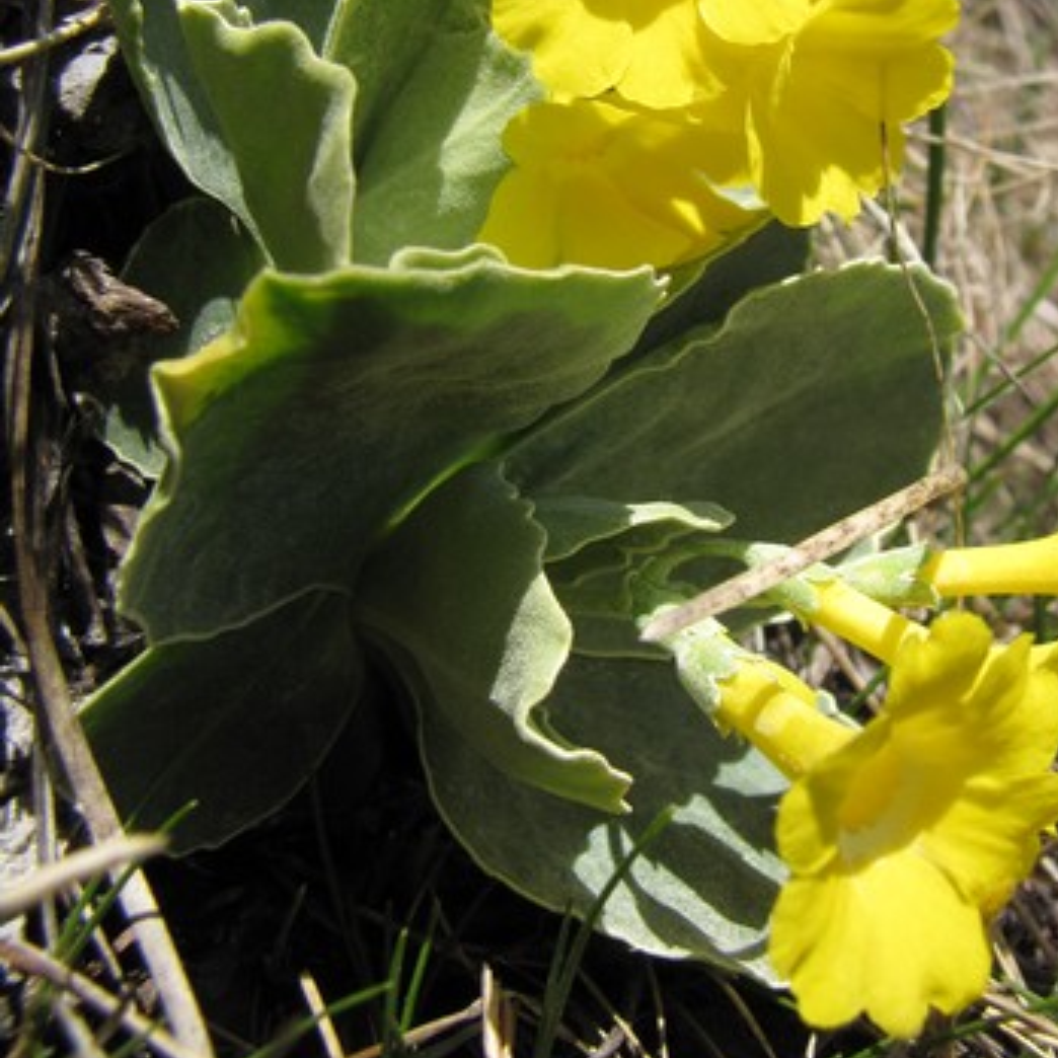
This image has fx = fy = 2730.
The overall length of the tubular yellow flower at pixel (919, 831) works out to 1.1 inches.
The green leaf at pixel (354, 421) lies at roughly 7.4 inches from the camera.
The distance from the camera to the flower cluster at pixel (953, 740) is 7.0 inches.
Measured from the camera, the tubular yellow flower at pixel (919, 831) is 7.0 inches away.
